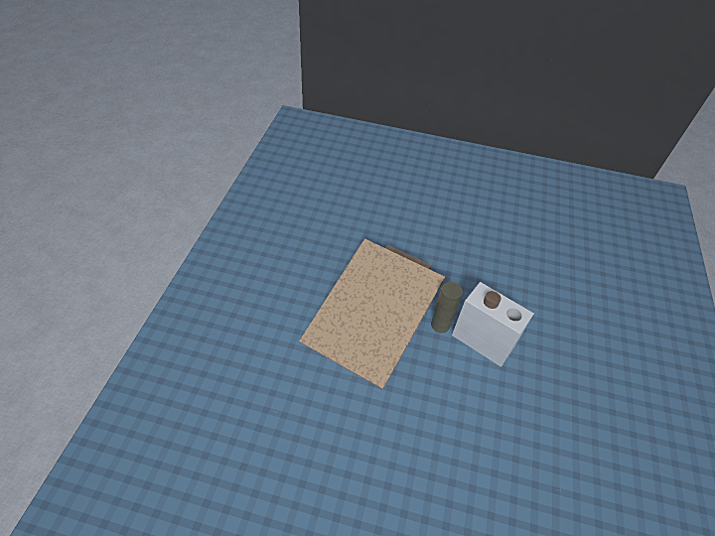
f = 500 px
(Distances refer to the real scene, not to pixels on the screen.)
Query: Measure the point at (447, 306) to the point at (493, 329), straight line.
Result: 5.4 cm
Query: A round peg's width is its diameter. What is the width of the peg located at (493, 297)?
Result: 1.7 cm
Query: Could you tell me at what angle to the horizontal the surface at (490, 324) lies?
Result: 90°
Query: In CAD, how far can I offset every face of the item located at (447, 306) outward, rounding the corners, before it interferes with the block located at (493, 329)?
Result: 0.7 cm
